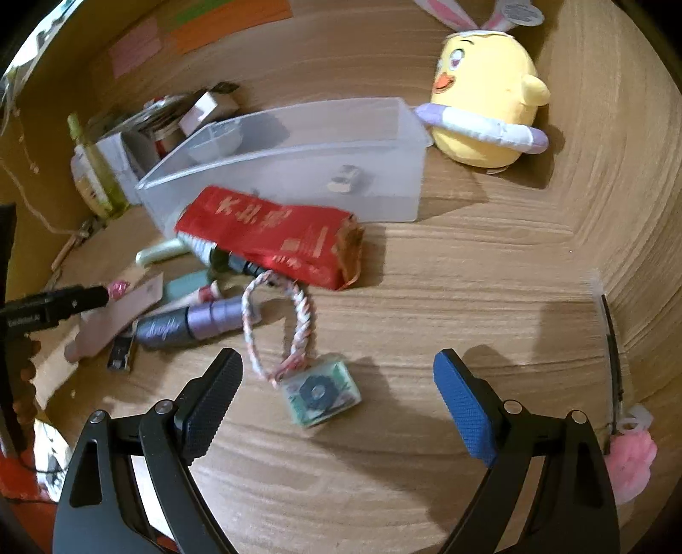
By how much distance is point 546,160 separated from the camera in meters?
0.21

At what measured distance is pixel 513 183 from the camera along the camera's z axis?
241mm

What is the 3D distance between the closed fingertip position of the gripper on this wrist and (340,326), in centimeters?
3.1

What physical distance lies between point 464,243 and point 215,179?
0.20 m

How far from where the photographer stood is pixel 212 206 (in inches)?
6.95

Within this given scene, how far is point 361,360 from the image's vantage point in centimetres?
14.2

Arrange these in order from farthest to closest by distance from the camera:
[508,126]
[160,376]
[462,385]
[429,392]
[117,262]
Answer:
[117,262] → [508,126] → [160,376] → [429,392] → [462,385]

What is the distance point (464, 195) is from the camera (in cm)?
23.1

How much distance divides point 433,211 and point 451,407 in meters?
0.18

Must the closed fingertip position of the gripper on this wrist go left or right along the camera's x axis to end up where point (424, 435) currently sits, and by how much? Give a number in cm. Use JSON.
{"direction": "right", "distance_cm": 4.3}

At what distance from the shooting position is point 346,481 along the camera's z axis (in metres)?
0.10

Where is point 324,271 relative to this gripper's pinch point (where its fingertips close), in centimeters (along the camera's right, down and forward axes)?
(-0.9, -4.4, 3.2)

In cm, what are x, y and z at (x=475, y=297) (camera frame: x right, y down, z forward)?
(9.2, 0.9, 15.7)

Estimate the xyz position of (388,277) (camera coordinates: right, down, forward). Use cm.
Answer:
(3.5, -0.4, 17.7)

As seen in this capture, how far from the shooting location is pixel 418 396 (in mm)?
124

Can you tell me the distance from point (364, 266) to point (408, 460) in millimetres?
129

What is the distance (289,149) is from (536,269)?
8.14 inches

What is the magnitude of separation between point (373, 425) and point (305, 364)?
0.05 meters

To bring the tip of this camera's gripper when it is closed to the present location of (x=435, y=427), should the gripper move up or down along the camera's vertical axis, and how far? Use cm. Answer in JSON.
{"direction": "down", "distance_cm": 3.6}

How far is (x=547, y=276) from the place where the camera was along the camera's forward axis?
0.514ft

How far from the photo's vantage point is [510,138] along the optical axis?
6.61 inches

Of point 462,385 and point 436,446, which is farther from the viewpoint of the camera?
point 436,446

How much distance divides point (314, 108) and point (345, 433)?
32.2cm

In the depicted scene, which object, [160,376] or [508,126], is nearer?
[160,376]

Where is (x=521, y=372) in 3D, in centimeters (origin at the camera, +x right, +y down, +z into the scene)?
(10.8, 5.2, 11.9)

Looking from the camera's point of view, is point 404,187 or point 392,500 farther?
point 404,187

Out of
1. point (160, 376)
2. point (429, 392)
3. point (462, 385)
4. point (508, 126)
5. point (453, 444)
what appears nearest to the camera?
point (462, 385)
